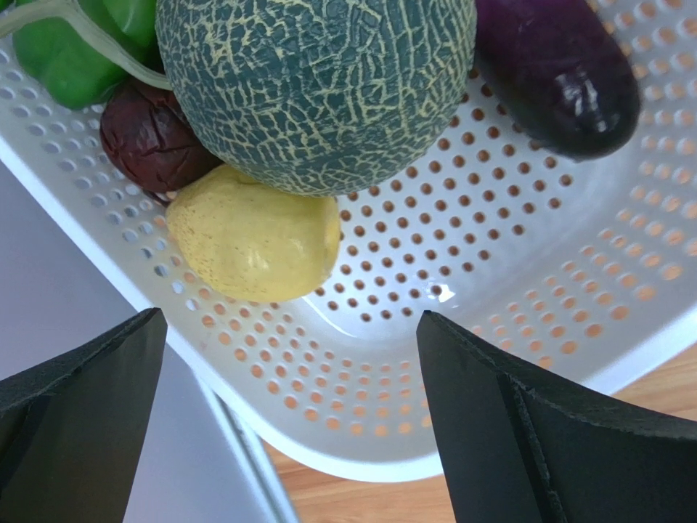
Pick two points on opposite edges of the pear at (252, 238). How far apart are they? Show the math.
Real size ≈ 8.6 cm
Opposite edges: (166, 212), (334, 264)
Size in the image = √((334 - 166)² + (264 - 212)²) = 176 px
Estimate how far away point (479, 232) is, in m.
0.254
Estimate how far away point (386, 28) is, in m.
0.136
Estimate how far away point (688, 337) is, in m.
0.165
